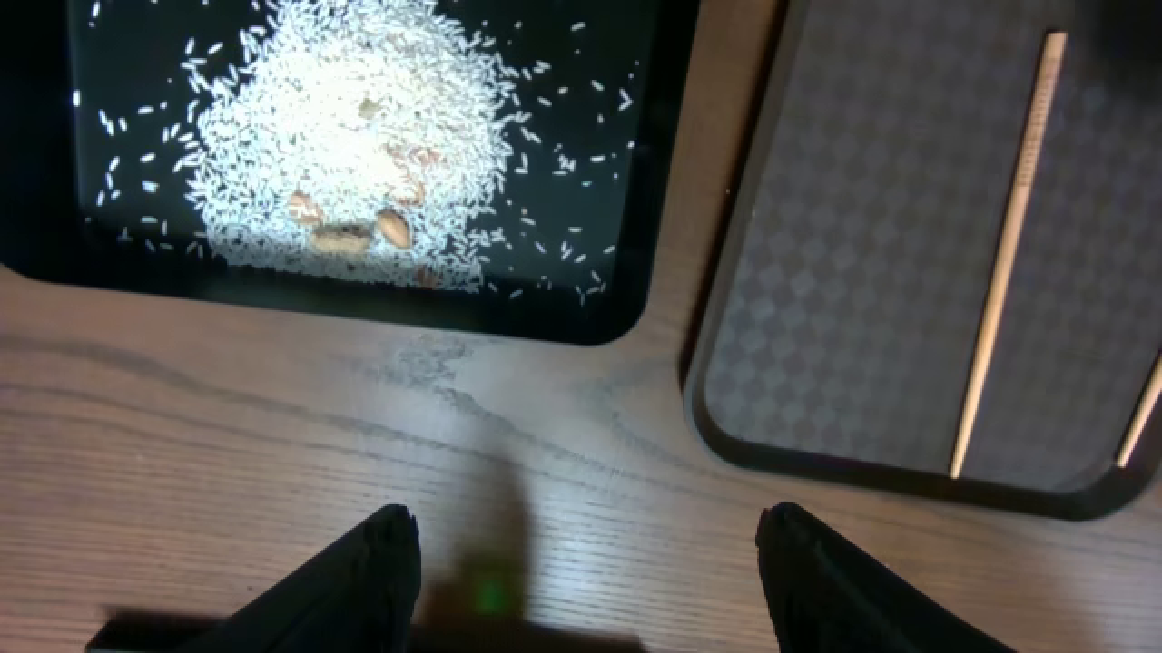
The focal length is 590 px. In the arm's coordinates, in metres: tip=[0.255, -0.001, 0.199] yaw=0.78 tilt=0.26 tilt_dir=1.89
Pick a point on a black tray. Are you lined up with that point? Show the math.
Black tray: at (59, 247)
Spot straight below the gripper: (536, 302)
Gap right in the image ≈ -0.208 m
Gap up in the image ≈ 0.029 m
Image right, in the arm's axes = (cos(yaw), sin(yaw)) = (cos(0.78), sin(0.78)) = (0.711, 0.703)
Image up, in the arm's axes = (-sin(yaw), cos(yaw)) = (-0.703, 0.711)
Move = gap right × image right + gap up × image up = -0.208 × (0.711, 0.703) + 0.029 × (-0.703, 0.711) = (-0.168, -0.126) m
Goal = tip + move = (0.255, -0.001) + (-0.168, -0.126) = (0.087, -0.127) m
Distance to move = √((-0.168)² + (-0.126)²) = 0.210 m
Lined up (within 0.02 m)? 0.210 ≥ 0.02, so no
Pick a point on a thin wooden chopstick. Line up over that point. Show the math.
Thin wooden chopstick: at (1055, 42)
Spot straight below the gripper: (536, 302)
Gap right in the image ≈ 0.260 m
Gap up in the image ≈ 0.131 m
Image right, in the arm's axes = (cos(yaw), sin(yaw)) = (cos(0.78), sin(0.78)) = (0.711, 0.703)
Image up, in the arm's axes = (-sin(yaw), cos(yaw)) = (-0.703, 0.711)
Move = gap right × image right + gap up × image up = 0.260 × (0.711, 0.703) + 0.131 × (-0.703, 0.711) = (0.093, 0.276) m
Goal = tip + move = (0.255, -0.001) + (0.093, 0.276) = (0.348, 0.275) m
Distance to move = √(0.093² + 0.276²) = 0.291 m
Lined up before moving (within 0.02 m)? 0.291 ≥ 0.02, so no
